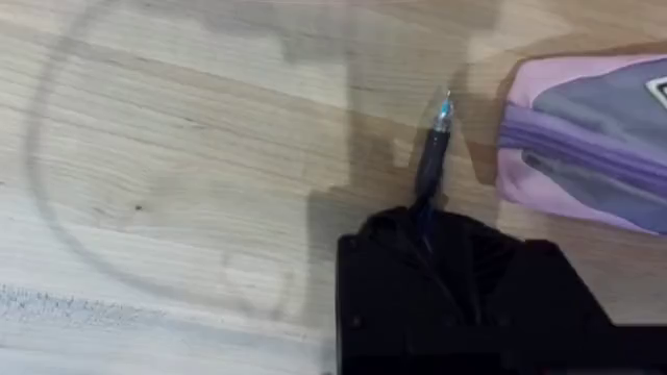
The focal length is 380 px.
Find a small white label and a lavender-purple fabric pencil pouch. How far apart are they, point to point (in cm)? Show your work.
Small white label: pixel (657, 84), depth ≈ 14.8 cm
Lavender-purple fabric pencil pouch: pixel (582, 141), depth ≈ 14.3 cm
Gap in the image plane ≈ 4.0 cm
Depth gap = 14.8 − 14.3 = 0.5 cm
Straight-line distance = √(gap in the image plane² + depth gap²) = √(4.0² + 0.5²) = 4.0 cm
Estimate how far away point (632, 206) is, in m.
0.156
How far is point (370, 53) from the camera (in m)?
0.180
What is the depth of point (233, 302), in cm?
22.3
